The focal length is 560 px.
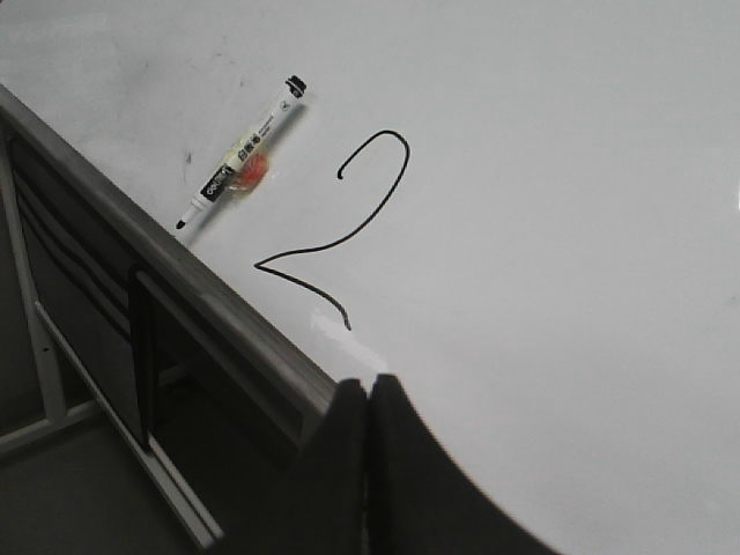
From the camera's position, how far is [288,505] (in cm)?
7.0

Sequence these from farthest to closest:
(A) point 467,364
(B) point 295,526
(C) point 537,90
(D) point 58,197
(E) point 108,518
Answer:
(E) point 108,518 → (D) point 58,197 → (C) point 537,90 → (A) point 467,364 → (B) point 295,526

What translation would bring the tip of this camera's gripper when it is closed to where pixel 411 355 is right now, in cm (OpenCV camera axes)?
(1.9, 1.8, 19.2)

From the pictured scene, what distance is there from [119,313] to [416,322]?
1.509ft

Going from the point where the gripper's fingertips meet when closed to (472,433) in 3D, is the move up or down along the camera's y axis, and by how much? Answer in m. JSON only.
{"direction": "down", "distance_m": 0.051}

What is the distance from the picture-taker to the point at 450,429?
11.24 inches

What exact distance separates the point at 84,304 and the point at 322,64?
519 millimetres

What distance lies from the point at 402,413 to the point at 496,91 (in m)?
0.29

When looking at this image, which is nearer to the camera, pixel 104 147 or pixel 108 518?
pixel 104 147

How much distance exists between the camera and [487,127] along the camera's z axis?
0.34m

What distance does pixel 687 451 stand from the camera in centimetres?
23.8

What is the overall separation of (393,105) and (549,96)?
103mm

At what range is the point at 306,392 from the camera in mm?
323

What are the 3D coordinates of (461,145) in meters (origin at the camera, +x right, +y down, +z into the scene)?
(0.053, -0.073, 0.346)

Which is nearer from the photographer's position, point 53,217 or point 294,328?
point 294,328

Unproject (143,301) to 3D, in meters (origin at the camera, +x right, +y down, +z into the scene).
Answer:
(-0.240, 0.037, 0.592)

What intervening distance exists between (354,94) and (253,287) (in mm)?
153

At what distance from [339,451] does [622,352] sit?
21.7 cm

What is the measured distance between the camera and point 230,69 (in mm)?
481

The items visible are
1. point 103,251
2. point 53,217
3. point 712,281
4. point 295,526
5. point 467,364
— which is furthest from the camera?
point 53,217

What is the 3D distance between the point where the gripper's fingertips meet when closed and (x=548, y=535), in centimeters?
17.5

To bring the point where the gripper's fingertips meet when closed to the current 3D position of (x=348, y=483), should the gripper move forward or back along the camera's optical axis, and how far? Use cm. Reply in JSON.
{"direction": "back", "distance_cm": 4.2}

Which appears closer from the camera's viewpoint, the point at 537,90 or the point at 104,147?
the point at 537,90

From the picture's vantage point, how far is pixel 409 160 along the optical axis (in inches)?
14.15

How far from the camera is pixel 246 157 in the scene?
40.4cm

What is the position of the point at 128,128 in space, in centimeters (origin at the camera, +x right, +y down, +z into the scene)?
(-22.4, -12.4, 52.0)

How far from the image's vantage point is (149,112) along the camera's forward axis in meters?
0.51
